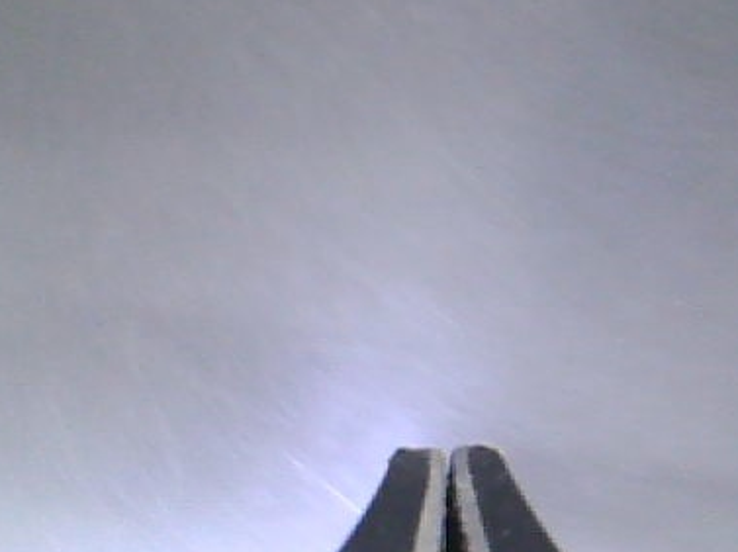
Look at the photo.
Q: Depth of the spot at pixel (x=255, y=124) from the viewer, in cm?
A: ~20.6 cm
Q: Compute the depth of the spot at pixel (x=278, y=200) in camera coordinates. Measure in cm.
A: ~21.1 cm
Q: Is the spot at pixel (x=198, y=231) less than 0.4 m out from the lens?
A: yes
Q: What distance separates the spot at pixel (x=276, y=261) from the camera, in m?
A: ~0.218 m
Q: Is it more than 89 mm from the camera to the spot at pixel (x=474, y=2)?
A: yes
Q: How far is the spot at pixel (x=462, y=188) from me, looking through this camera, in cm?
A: ~19.9 cm
